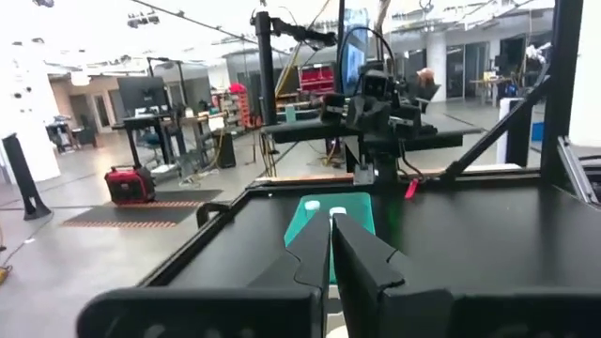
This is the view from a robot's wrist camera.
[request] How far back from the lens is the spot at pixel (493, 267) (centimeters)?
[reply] Roughly 35.3 cm
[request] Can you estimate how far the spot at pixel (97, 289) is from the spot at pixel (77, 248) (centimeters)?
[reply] Roughly 67.7 cm
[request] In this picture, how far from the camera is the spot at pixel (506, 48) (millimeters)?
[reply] Roughly 3274 mm
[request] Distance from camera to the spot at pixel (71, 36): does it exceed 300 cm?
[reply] Yes
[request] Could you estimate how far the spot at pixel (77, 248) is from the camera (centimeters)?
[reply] Roughly 219.2 cm
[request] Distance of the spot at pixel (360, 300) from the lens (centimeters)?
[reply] Roughly 7.1 cm
